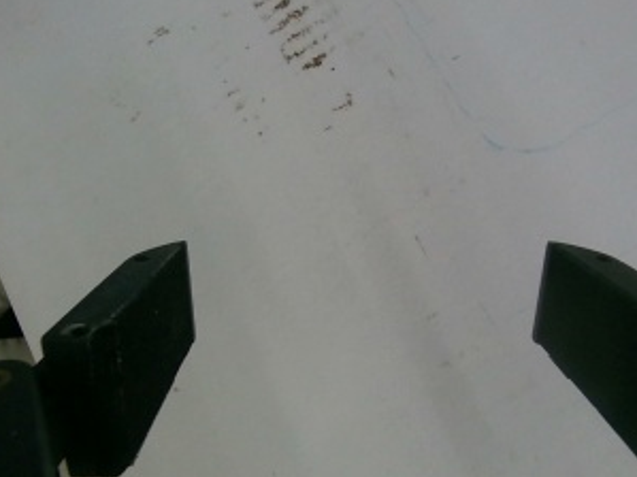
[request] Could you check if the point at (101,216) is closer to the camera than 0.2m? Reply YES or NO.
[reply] NO
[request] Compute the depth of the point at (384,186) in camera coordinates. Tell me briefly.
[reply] Close to 0.273m.
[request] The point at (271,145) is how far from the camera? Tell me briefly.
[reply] Looks like 0.282m.
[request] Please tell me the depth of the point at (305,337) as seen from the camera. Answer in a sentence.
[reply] The camera is 0.266m from the point at (305,337).
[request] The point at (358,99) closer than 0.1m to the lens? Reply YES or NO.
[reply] NO
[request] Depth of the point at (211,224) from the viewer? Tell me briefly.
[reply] Close to 0.279m.
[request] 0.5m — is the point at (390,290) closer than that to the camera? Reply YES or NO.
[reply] YES
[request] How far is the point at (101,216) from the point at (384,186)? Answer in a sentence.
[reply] The distance is about 0.175m.
